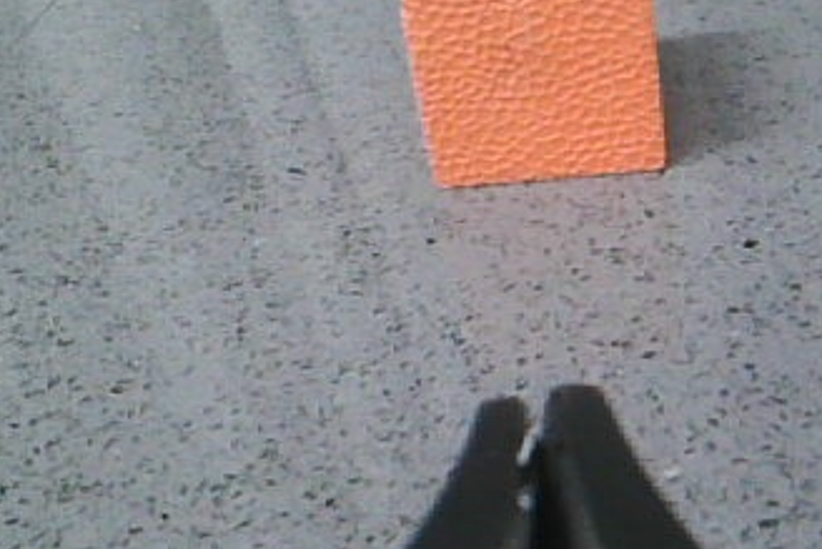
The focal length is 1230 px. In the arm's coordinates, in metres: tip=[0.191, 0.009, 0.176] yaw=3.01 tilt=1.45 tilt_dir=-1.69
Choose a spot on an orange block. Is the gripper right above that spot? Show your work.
Orange block: pixel (527, 58)
Going straight down, the gripper lands: below the image
Gap right in the image ≈ -0.011 m
Gap up in the image ≈ 0.181 m
Image right, in the arm's axes = (cos(yaw), sin(yaw)) = (cos(3.01), sin(3.01)) = (-0.991, 0.131)
Image up, in the arm's axes = (-sin(yaw), cos(yaw)) = (-0.131, -0.991)
Move = gap right × image right + gap up × image up = -0.011 × (-0.991, 0.131) + 0.181 × (-0.131, -0.991) = (-0.013, -0.181) m
New position = tip + move = (0.191, 0.009) + (-0.013, -0.181) = (0.178, -0.172) m
Length of the move = √((-0.013)² + (-0.181)²) = 0.181 m
Lined up (within 0.02 m)? 0.181 ≥ 0.02, so no
